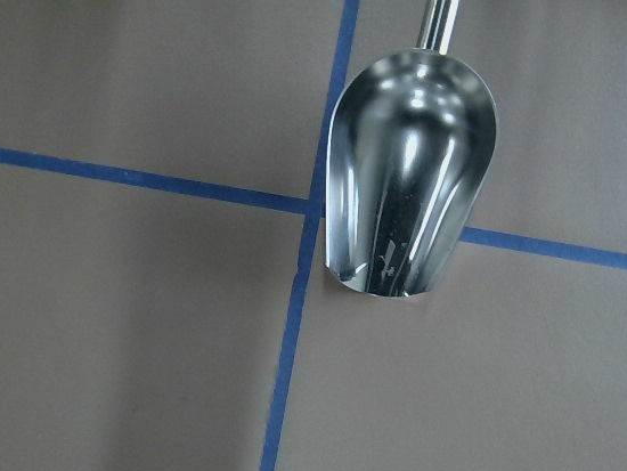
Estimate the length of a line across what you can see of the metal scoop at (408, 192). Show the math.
Actual size ≈ 14.5 cm
Edges: (403, 295), (417, 45)
Size in the image = √((417 - 403)² + (295 - 45)²) = 250 px
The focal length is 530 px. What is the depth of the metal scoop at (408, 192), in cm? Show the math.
Distance from the camera = focal length · actual size / size in the image = 530 · 14.5 / 250 = 30.7 cm
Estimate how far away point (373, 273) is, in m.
0.329
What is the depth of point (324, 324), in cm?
34.6
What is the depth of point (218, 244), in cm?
34.7
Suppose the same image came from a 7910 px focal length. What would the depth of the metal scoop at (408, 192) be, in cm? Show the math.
Distance from the camera = focal length · actual size / size in the image = 7910 · 14.5 / 250 = 458.8 cm
